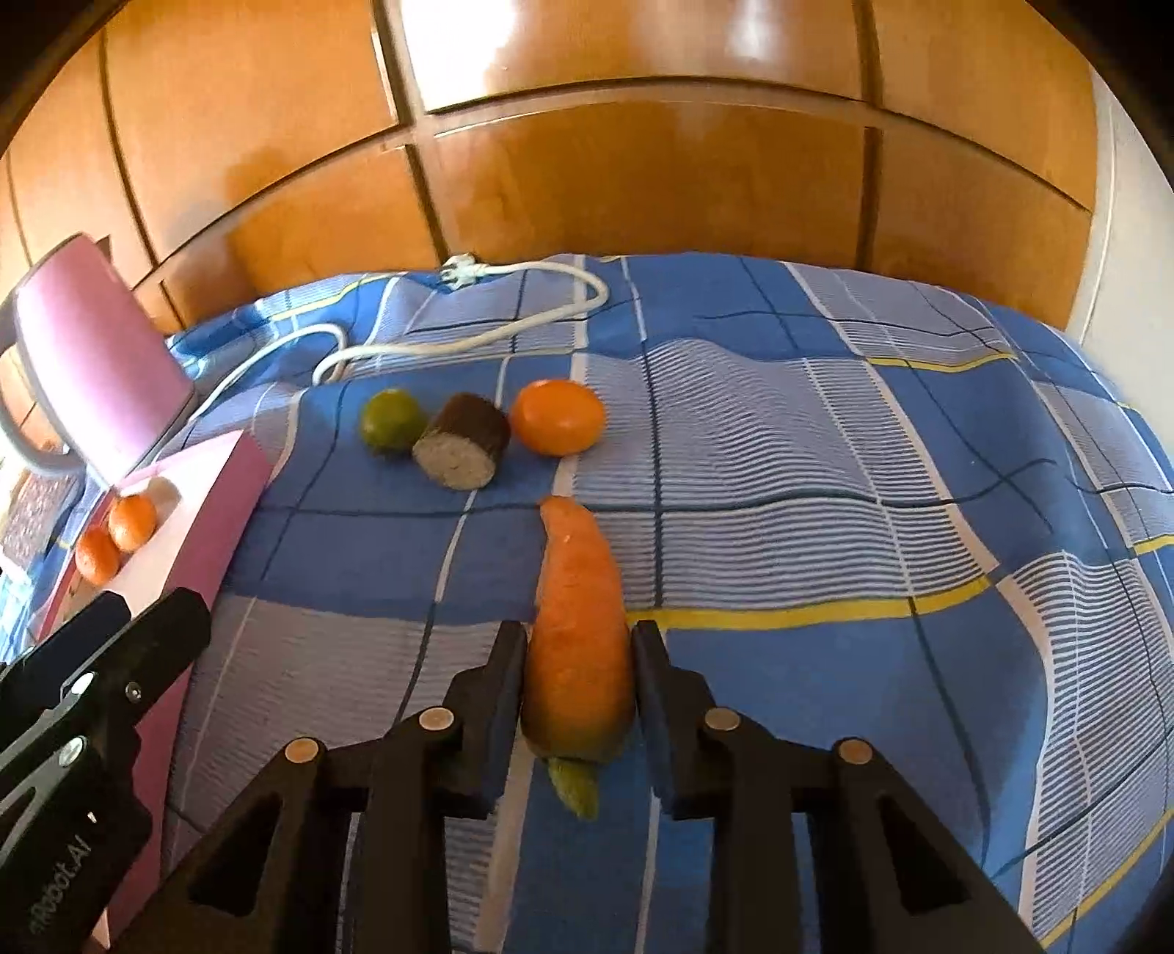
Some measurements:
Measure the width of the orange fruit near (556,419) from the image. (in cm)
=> 4.1 centimetres
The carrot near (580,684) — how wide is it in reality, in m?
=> 0.026 metres
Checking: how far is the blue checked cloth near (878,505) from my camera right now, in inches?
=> 6.1 inches
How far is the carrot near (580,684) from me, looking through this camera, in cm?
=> 9.9 centimetres
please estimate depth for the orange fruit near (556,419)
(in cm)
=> 18.2 centimetres
